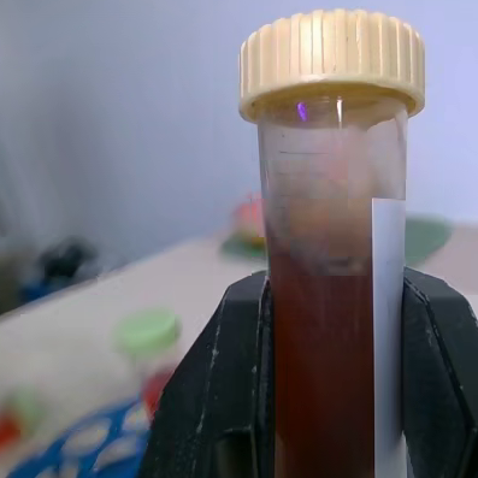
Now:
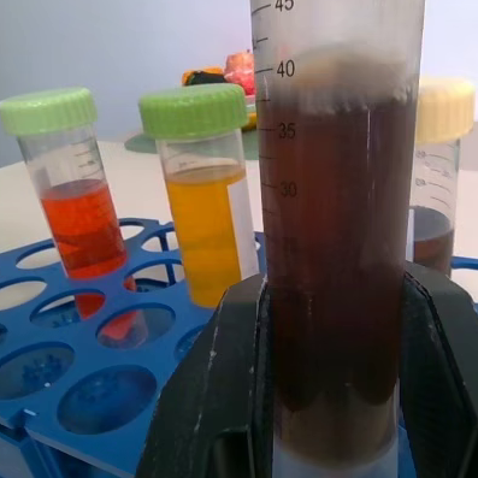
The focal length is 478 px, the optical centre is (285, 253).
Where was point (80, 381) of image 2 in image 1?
out of view
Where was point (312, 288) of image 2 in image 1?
moved
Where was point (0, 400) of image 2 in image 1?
out of view
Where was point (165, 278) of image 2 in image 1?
hidden
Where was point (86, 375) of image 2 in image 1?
out of view
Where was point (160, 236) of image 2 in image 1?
hidden
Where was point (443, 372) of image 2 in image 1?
on the gripper
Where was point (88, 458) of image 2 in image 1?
out of view
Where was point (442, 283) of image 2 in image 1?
on the gripper
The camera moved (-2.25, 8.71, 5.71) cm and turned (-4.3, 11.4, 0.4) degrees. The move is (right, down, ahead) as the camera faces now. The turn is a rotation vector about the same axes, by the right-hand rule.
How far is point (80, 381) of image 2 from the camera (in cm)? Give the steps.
In image 1: out of view, so can't triangulate
Depth ≈ 14.2 cm
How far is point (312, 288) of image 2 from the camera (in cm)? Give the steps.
In image 1: it moved, so can't triangulate
Depth ≈ 8.1 cm
